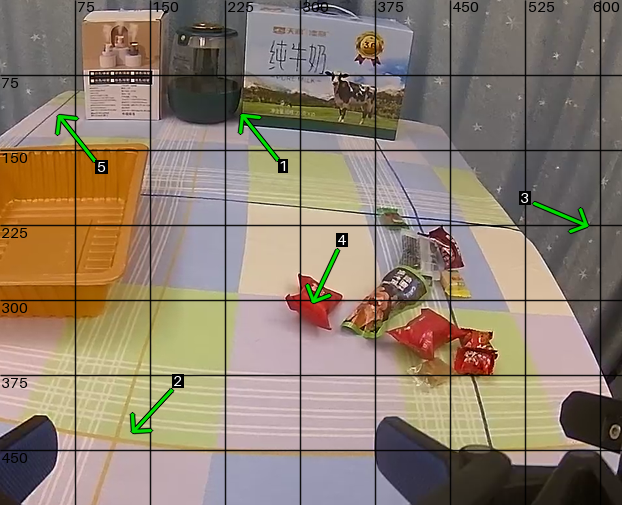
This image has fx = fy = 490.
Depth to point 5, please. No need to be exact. 768 mm
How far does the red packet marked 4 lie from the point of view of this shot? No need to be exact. 419 mm
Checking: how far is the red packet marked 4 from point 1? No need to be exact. 478 mm
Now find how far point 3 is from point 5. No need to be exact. 1296 mm
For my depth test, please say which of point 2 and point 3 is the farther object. point 3
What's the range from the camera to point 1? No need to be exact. 795 mm
